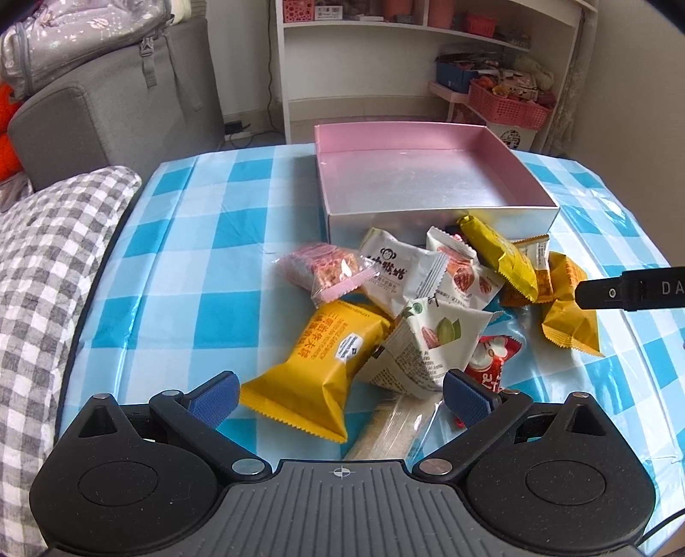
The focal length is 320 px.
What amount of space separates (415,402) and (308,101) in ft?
4.193

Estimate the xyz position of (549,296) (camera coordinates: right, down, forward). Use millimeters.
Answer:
(178, 0, 234)

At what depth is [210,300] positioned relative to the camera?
0.899 feet

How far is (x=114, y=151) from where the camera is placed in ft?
1.125

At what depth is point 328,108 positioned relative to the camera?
45.73 inches

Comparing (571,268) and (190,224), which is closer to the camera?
(571,268)

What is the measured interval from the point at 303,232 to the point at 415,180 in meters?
0.166

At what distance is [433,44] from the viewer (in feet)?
3.170

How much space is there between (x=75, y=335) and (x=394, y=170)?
42.7cm

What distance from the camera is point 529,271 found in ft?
0.784

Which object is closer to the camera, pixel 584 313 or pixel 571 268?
pixel 584 313

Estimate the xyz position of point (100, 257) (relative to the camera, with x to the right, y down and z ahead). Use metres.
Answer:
(-0.265, -0.043, 0.274)

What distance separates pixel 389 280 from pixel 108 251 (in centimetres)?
34.0

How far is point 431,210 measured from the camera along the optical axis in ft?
0.870

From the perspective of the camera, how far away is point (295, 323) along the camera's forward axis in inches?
10.30

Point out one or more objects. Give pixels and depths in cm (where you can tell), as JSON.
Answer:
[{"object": "blue-and-white checked tabletop", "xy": [205, 239], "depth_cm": 32.4}, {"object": "grey gingham cushion", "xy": [43, 274]}, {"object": "grey sofa", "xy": [128, 107], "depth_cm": 35.9}, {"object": "floral grey bag", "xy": [77, 38]}]

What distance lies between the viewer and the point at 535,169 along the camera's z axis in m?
0.440

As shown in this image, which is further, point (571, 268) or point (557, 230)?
point (557, 230)
